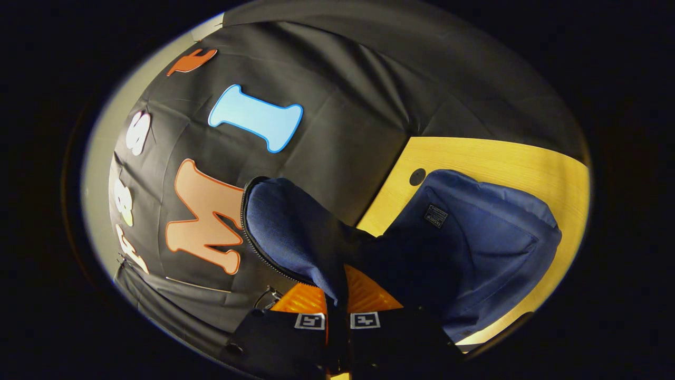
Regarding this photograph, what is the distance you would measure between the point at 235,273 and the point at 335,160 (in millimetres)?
625

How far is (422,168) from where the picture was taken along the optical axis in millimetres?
486

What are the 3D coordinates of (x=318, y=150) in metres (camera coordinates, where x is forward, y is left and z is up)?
(0.524, 0.062, 0.160)

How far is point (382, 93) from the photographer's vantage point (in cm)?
53.8

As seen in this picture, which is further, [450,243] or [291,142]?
[291,142]

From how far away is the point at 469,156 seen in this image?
1.055ft

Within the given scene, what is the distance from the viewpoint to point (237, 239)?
477mm

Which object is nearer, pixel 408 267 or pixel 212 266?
pixel 408 267

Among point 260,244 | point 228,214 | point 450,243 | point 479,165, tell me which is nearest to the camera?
point 260,244

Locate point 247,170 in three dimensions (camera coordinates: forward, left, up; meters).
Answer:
(0.470, 0.282, 0.086)

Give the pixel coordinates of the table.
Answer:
(506,158)

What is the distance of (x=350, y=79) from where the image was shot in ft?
1.608

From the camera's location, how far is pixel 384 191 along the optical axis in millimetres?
613

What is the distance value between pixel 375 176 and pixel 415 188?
0.585 ft

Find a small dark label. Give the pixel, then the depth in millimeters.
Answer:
(435, 215), 242 millimeters

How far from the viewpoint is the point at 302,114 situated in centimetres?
48.1

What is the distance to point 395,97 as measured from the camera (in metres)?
0.557

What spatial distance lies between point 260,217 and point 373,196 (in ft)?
1.841

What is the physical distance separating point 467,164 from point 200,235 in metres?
0.838
